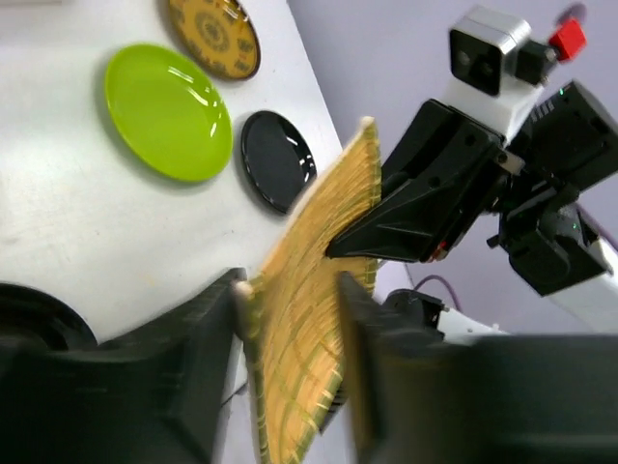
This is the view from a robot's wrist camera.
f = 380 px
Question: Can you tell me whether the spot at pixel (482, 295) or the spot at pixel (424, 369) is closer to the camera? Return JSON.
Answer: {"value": "spot at pixel (424, 369)"}

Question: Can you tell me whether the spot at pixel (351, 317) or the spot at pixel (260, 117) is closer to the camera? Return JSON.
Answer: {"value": "spot at pixel (351, 317)"}

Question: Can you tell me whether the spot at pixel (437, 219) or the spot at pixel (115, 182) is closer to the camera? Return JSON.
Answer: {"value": "spot at pixel (437, 219)"}

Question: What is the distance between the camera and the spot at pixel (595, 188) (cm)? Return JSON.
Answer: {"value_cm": 53.2}

